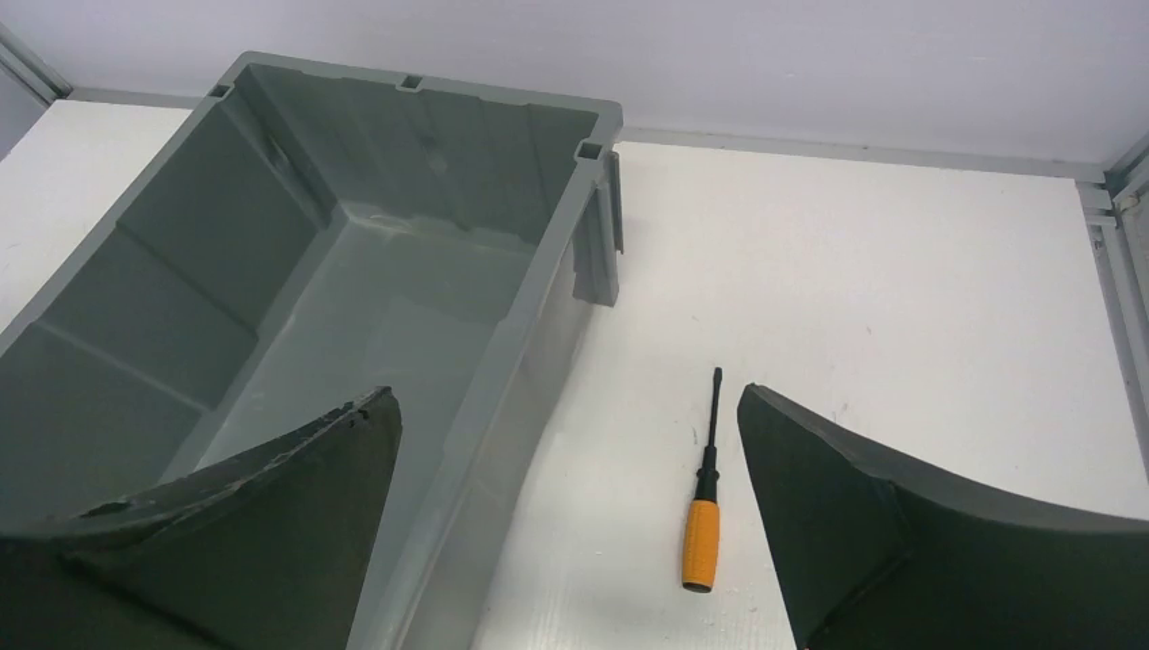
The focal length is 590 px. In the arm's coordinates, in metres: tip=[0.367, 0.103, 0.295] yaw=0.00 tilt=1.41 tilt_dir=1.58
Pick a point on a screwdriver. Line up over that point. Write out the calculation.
Screwdriver: pixel (701, 522)
Going straight down, the gripper lands at: (618, 567)
Gap right in the picture ≈ 0.055 m
Gap up in the picture ≈ 0.024 m
Picture right, in the arm's axes = (cos(yaw), sin(yaw)) = (cos(0.00), sin(0.00)) = (1.000, 0.000)
Picture up, in the arm's axes = (-sin(yaw), cos(yaw)) = (0.000, 1.000)
Move = gap right × picture right + gap up × picture up = 0.055 × (1.000, 0.000) + 0.024 × (0.000, 1.000) = (0.055, 0.024) m
Goal = tip + move = (0.367, 0.103) + (0.055, 0.024) = (0.422, 0.127) m
Length of the move = √(0.055² + 0.024²) = 0.060 m
Lined up already (within 0.02 m)? 0.060 ≥ 0.02, so no
